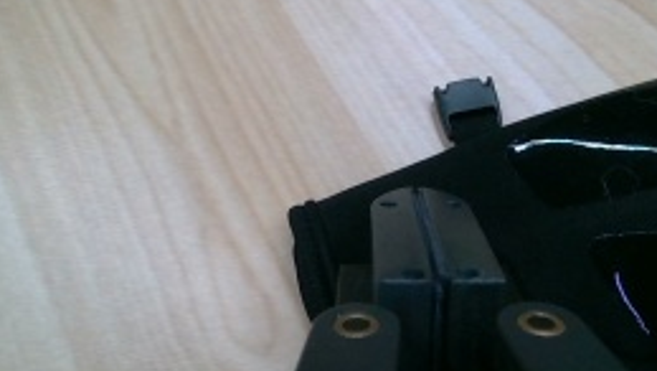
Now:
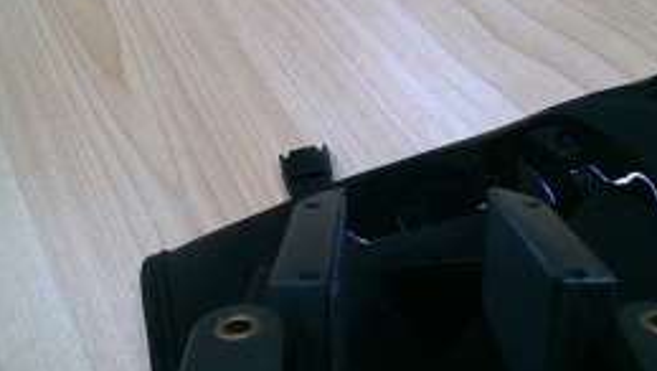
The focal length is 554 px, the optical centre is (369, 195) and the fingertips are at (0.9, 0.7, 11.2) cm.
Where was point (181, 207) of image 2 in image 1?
[177, 155]
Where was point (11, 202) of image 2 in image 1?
out of view
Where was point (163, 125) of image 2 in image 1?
[155, 53]
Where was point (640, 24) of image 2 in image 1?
out of view
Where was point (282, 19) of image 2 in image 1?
out of view
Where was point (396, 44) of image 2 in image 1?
out of view
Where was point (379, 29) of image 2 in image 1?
out of view
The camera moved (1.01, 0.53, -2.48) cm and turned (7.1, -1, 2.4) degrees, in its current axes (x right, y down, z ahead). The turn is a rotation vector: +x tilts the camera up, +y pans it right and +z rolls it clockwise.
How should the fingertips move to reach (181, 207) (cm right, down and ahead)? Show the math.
Same point in image 1: (177, 155)
Lens distortion: small
With the camera's turn undone = (177, 155) rotated by (-7.1, 1, -2.4) degrees = (188, 232)
Parallax in y = 232 − 207 = 25 px
Pixels from centre = 232 − 195 = 37 px
Depth = (focal length × move down − pixels from centre × move ahead) / parallax = (554 × 0.53 − 37 × (-2.48)) / 25 = (293.62 − (-91.76)) / 25 = 385.38 / 25 = 15.4 cm
Right of the camera = (x − centre x) × depth / focal length = (181 − 369) × 15.4 / 554 = -5.2 cm
Down from the camera = (y − centre y) × depth / focal length = (207 − 195) × 15.4 / 554 = 0.3 cm
Offset = (right, down, depth) − fingertips = (-5.2, 0.3, 15.4) − (0.9, 0.7, 11.2) = (-6.1, -0.4, 4.2) cm
Between the fingers? no
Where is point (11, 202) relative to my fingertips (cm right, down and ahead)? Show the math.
Same point in image 1: out of view, so can't triangulate
Depth by eye ≈ 15.5 cm
Right of the camera = (x − centre x) × depth / focal length = (11 − 369) × 15.5 / 554 = -10.0 cm
Down from the camera = (y − centre y) × depth / focal length = (202 − 195) × 15.5 / 554 = 0.2 cm
Offset = (right, down, depth) − fingertips = (-10.0, 0.2, 15.5) − (0.9, 0.7, 11.2) = (-10.9, -0.5, 4.3) cm
Between the fingers? no
